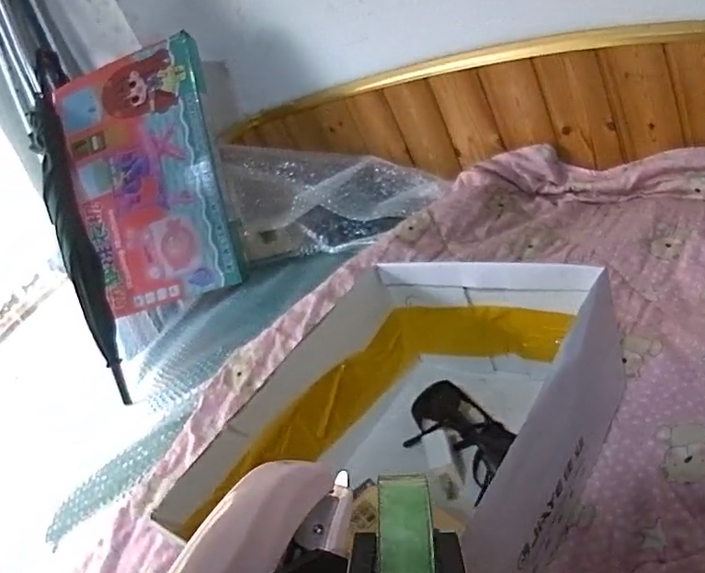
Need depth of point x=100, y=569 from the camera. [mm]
That's 523 millimeters.

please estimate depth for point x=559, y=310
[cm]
That's 43.0 centimeters.

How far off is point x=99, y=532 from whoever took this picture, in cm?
58.9 centimeters or so.

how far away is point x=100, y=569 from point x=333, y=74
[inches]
About 33.0 inches apart.

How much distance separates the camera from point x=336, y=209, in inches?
The depth is 36.0 inches.

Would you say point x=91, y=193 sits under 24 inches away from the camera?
No

